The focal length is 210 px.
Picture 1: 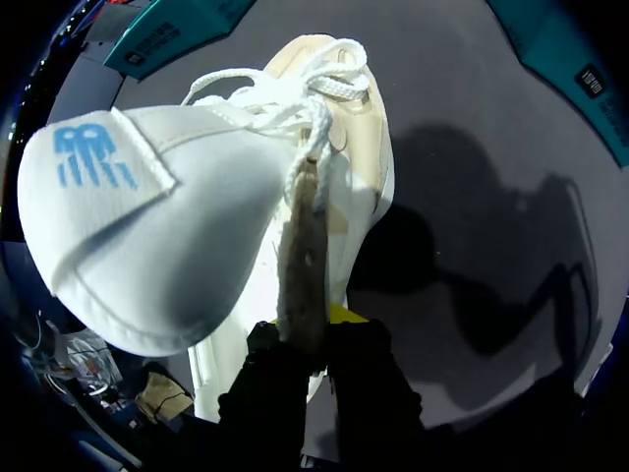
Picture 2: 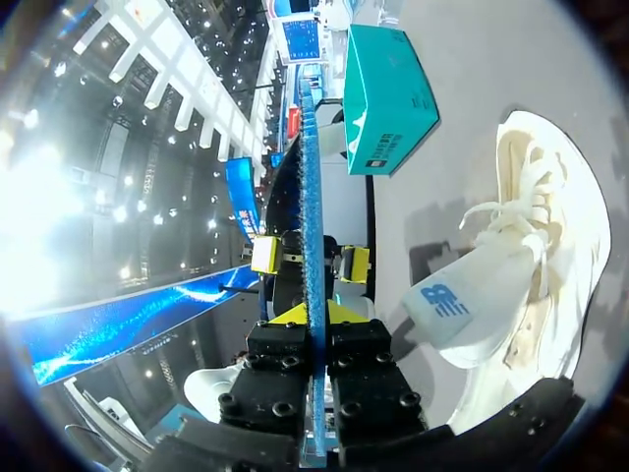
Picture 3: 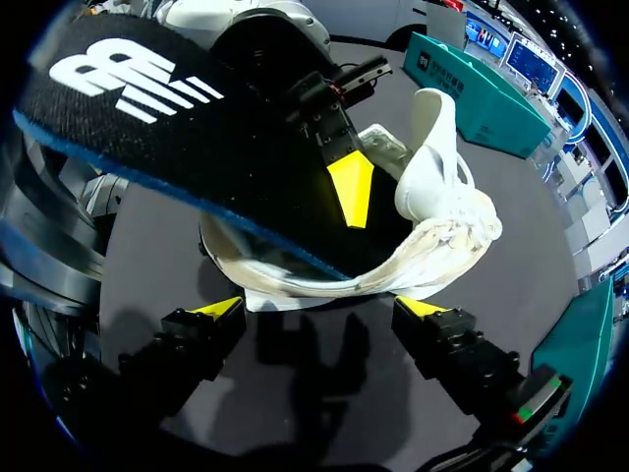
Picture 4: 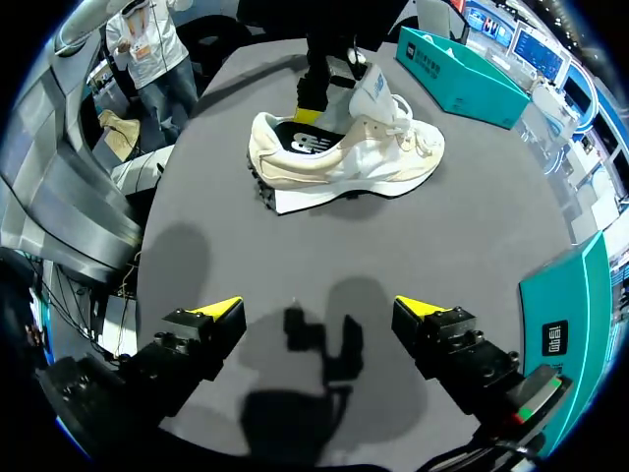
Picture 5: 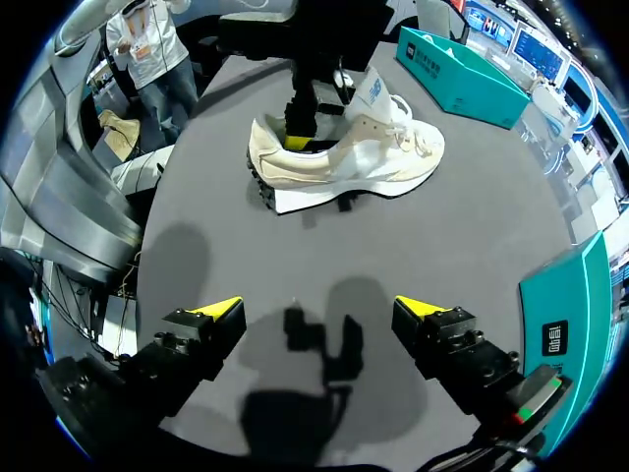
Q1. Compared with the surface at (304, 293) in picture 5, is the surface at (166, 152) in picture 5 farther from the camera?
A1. yes

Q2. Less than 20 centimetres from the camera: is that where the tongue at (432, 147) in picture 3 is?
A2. yes

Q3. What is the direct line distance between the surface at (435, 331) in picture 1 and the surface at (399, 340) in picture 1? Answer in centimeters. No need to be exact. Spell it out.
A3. three centimetres

